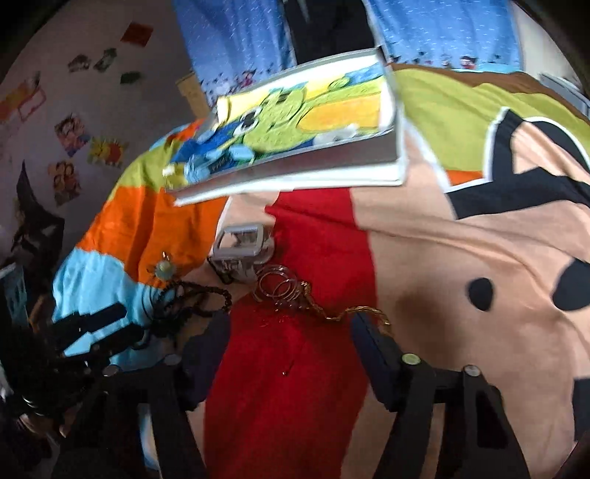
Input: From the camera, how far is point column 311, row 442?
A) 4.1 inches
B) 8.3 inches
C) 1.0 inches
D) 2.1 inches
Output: A
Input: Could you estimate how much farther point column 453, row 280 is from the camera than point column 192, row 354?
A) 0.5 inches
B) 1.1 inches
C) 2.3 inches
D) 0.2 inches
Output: C
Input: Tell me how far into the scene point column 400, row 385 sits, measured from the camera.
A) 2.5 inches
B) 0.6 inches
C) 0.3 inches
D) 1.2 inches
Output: A
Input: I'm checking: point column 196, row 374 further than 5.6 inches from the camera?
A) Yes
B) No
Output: B
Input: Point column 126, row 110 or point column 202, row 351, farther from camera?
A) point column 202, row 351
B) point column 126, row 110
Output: B
